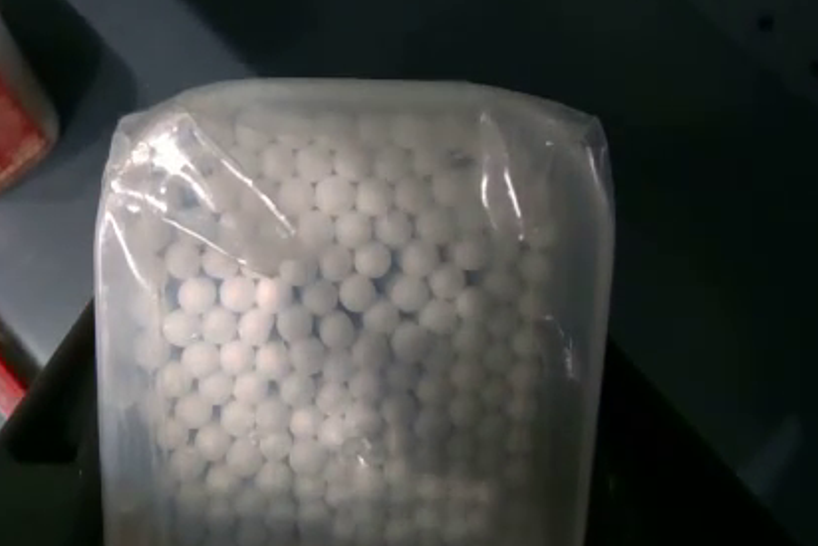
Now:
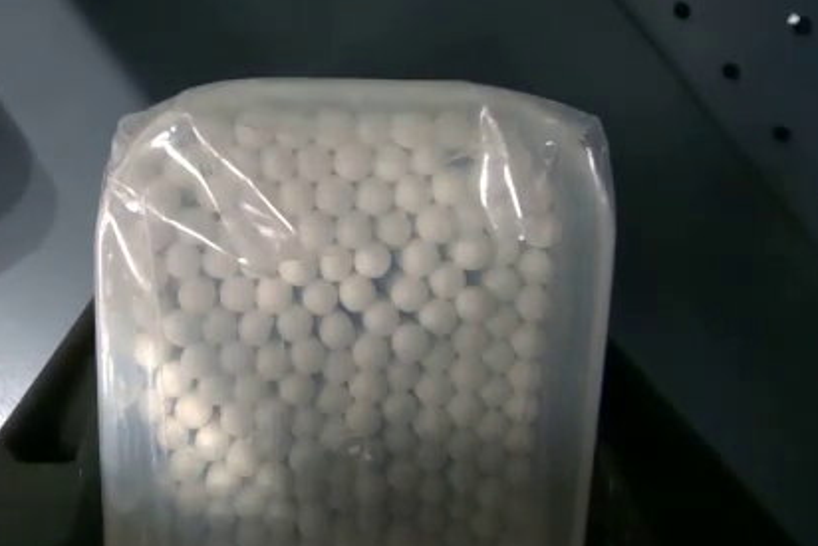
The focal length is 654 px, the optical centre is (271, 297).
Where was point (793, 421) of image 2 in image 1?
[756, 207]
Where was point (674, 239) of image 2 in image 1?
[639, 78]
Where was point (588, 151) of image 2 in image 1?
on the gripper
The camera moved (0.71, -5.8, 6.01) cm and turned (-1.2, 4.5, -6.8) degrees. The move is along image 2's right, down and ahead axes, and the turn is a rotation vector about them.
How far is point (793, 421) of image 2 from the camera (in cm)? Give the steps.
Match in image 1: (756, 207)
Lens distortion: small
With the camera's turn undone = (756, 207) rotated by (1.2, -4.5, 6.8) degrees = (689, 250)
Shift in y = 250 - 421 = -171 px
Pixels from centre = 250 - 297 = -47 px
Depth = (focal length * move down - pixels from centre * move ahead) / shift = (654 * (-5.8) - (-47) * 6.01) / (-171) = (-3793.2 - (-282.47)) / (-171) = -3510.73 / (-171) = 20.5 cm
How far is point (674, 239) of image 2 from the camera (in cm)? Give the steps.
Match in image 1: (639, 78)
Lens distortion: small
With the camera's turn undone = (639, 78) rotated by (1.2, -4.5, 6.8) degrees = (599, 113)
Shift in y = 113 - 239 = -126 px
Pixels from centre = 113 - 297 = -184 px
Depth = (focal length * move down - pixels from centre * move ahead) / shift = (654 * (-5.8) - (-184) * 6.01) / (-126) = (-3793.2 - (-1105.84)) / (-126) = -2687.36 / (-126) = 21.3 cm
